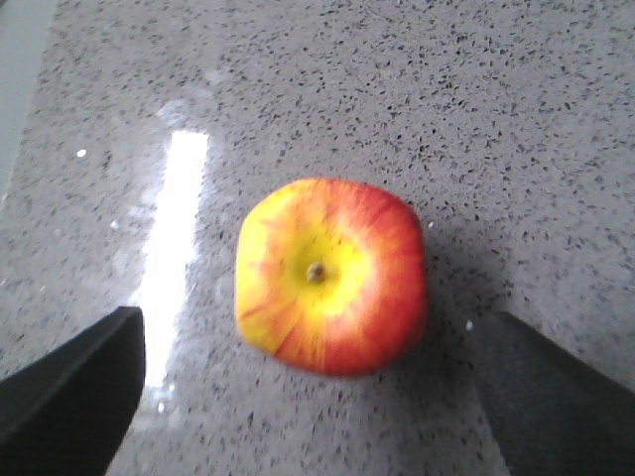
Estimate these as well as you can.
Before I pick it up, is the apple wider than 10 centimetres? Answer in JSON. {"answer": false}
The apple is how far from the camera (centimeters)? Answer in JSON. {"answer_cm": 15.2}
